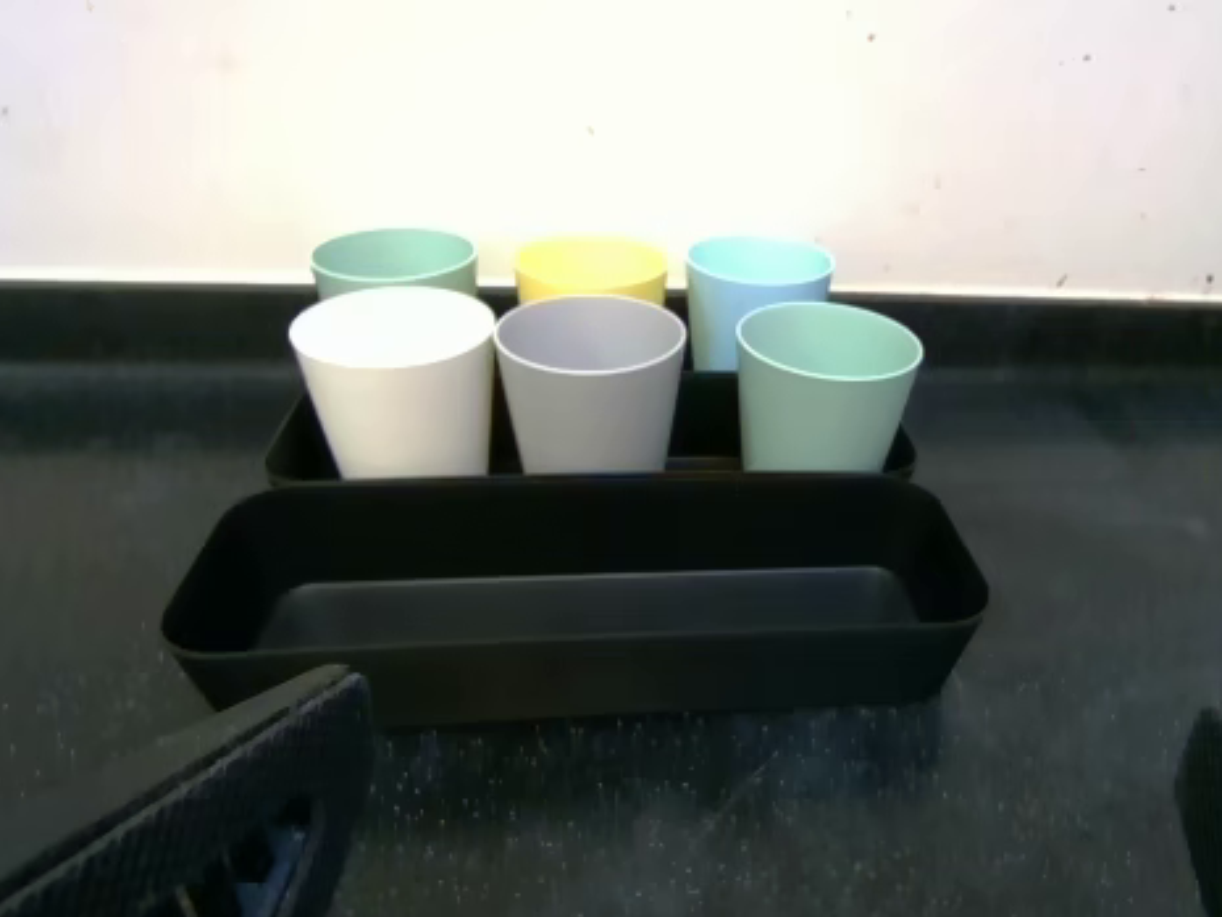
Taking its longest dimension, the black tray @ (x=550, y=595) measures about 260 mm.
Comparing how far the white cup @ (x=379, y=421) and the yellow cup @ (x=568, y=261) are from the camera, the nearer is the white cup.
The black tray @ (x=550, y=595) and the yellow cup @ (x=568, y=261) sit about 173 mm from each other.
The black tray @ (x=550, y=595) lies at roughly 329 mm from the camera.
